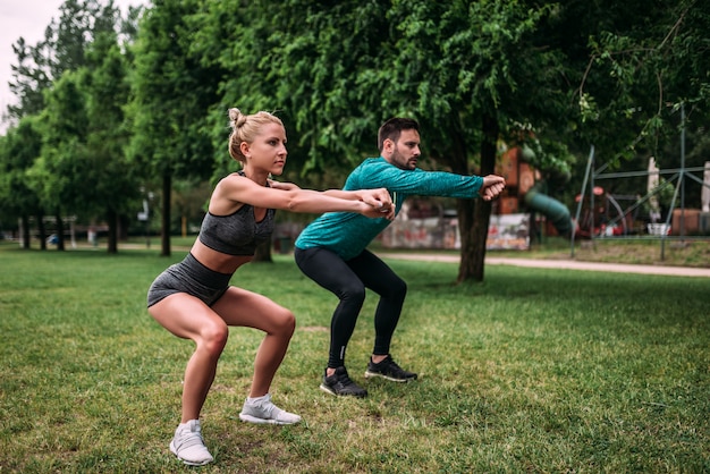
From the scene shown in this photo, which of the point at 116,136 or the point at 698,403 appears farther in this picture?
the point at 116,136

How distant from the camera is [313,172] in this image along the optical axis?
1636 centimetres

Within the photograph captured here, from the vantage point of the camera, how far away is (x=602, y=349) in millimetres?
6398

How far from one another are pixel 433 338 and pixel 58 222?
37610 mm

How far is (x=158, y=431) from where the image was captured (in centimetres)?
398

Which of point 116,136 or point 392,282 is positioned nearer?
point 392,282

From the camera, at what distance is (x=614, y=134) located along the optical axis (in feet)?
37.7

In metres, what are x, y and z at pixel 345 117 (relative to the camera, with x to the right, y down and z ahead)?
(-0.18, -2.28, 11.68)

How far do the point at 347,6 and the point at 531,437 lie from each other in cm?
1012

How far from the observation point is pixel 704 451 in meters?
3.49

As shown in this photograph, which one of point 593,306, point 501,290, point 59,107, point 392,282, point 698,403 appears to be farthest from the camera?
point 59,107

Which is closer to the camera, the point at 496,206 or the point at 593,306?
the point at 593,306

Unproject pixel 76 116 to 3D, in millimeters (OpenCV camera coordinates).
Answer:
(-15096, -6549, 33250)

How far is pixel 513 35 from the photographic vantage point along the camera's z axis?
940 cm

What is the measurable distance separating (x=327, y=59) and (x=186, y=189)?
39025 millimetres

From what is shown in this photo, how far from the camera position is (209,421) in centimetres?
422

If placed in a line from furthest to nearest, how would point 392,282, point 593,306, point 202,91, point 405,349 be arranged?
point 202,91 → point 593,306 → point 405,349 → point 392,282

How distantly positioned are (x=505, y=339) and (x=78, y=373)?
4516 mm

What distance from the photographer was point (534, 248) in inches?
1246

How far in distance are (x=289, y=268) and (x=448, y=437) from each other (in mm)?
17390

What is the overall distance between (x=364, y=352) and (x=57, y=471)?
142 inches

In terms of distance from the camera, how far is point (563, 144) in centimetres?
1413

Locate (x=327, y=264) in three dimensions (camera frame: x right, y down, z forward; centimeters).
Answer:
(-22, 22, 493)
